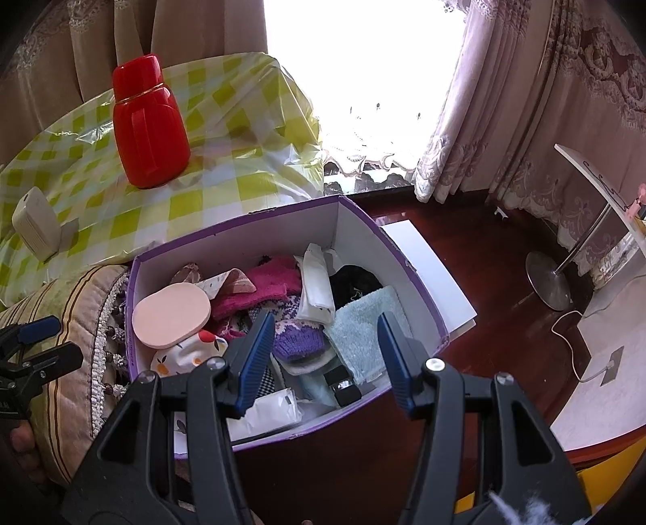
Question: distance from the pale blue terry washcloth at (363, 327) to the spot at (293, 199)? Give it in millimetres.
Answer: My estimate is 199 millimetres.

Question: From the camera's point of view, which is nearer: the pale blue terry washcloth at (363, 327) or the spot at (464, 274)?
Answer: The pale blue terry washcloth at (363, 327) is closer.

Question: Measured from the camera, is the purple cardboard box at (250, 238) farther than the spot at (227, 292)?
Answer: yes

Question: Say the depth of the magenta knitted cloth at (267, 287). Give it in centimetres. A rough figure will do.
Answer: That's 29 centimetres.

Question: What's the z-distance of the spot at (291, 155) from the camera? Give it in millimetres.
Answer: Depth: 397 millimetres.

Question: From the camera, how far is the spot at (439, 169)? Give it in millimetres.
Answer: Somewhere near 1037 millimetres.

